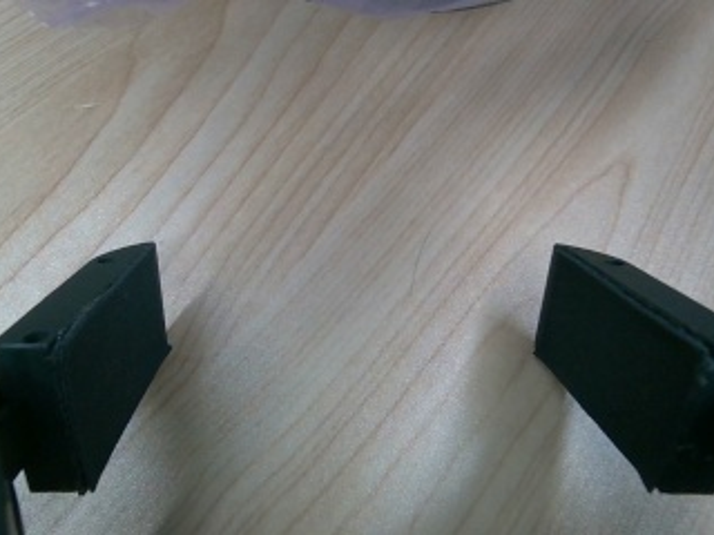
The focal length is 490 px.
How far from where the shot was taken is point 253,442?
92 millimetres

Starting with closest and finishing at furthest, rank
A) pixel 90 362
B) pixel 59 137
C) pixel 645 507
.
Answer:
pixel 90 362 → pixel 645 507 → pixel 59 137

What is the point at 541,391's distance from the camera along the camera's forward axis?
4.01 inches

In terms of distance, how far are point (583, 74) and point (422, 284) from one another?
0.084 metres

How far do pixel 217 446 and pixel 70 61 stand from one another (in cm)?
11.6

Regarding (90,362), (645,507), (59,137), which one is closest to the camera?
(90,362)

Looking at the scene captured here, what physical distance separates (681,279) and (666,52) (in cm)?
7.7

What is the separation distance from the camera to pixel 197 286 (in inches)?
4.15

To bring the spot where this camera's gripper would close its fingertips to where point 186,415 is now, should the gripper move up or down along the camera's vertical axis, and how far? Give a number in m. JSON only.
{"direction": "down", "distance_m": 0.022}

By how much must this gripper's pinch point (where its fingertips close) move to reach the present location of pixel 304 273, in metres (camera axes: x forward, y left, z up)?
(-0.005, 0.011, 0.006)

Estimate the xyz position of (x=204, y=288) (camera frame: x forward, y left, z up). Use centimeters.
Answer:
(10.5, 3.4, -0.5)

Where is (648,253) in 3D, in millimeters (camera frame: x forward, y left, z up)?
(119, -68, 3)

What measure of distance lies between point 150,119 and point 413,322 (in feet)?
0.284

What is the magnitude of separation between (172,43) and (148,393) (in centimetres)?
10.2

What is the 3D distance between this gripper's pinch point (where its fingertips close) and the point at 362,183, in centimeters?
2.9

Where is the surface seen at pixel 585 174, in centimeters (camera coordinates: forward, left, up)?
(12.8, -5.8, 2.3)

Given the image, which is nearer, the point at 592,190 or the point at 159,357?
the point at 159,357

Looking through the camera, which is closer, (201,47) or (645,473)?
(645,473)

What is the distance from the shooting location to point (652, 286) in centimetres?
7.6

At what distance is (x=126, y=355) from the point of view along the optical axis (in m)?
0.074

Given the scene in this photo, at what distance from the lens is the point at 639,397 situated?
0.073 metres

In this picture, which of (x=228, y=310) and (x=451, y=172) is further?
(x=451, y=172)

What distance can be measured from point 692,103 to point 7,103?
0.189 m

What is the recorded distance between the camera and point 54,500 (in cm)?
8.1

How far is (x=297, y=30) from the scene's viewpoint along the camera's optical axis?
0.471ft

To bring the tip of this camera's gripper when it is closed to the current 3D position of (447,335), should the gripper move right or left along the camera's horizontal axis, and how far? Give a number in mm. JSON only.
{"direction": "right", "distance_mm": 20}

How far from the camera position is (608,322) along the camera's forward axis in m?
0.078
